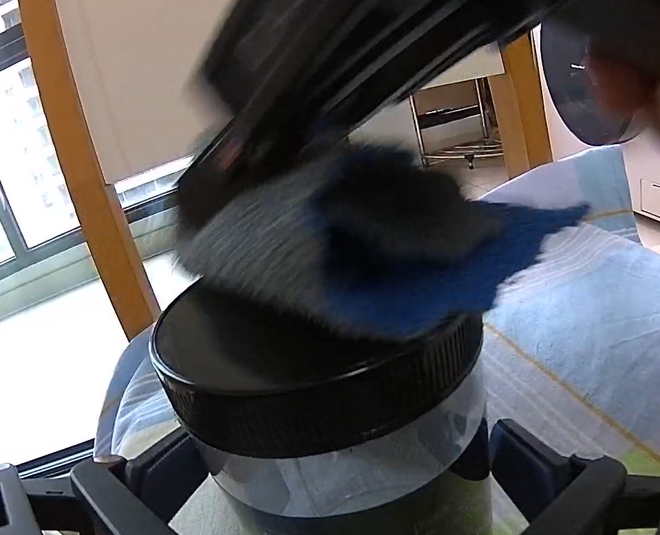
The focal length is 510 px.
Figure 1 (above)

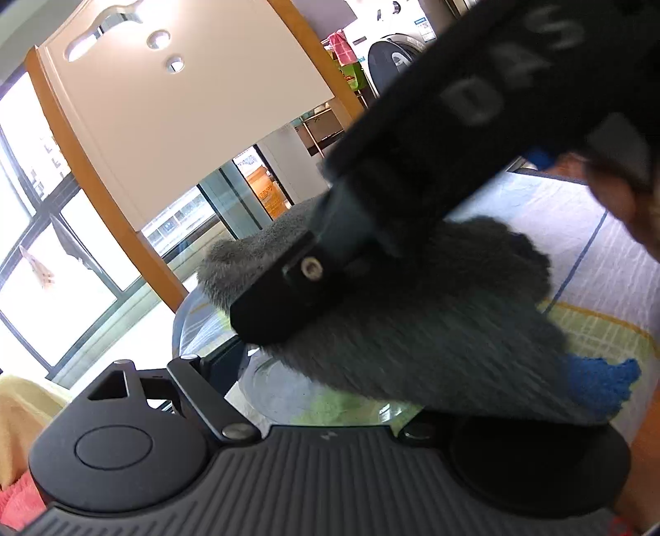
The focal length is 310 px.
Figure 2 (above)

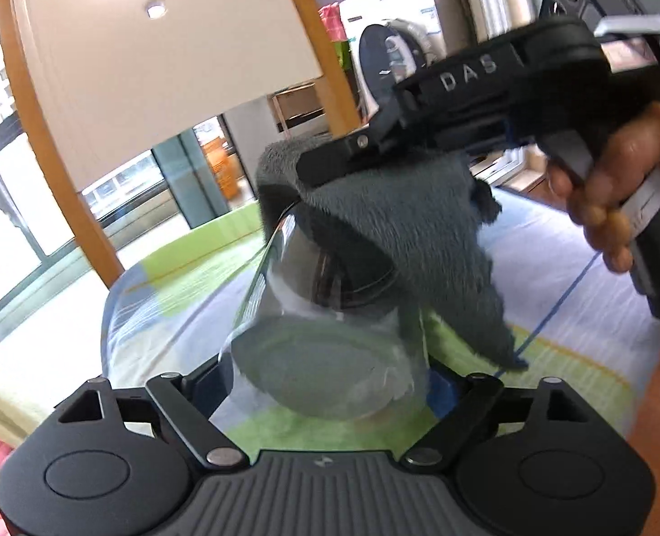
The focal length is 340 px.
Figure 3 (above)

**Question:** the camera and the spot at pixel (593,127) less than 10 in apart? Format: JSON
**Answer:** {"value": true}

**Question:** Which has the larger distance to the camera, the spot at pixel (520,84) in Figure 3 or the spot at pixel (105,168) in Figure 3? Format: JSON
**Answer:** {"value": "spot at pixel (105,168) in Figure 3"}

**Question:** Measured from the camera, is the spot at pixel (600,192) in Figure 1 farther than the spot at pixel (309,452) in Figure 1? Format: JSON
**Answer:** {"value": true}

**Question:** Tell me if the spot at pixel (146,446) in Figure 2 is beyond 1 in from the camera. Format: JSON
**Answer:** {"value": true}

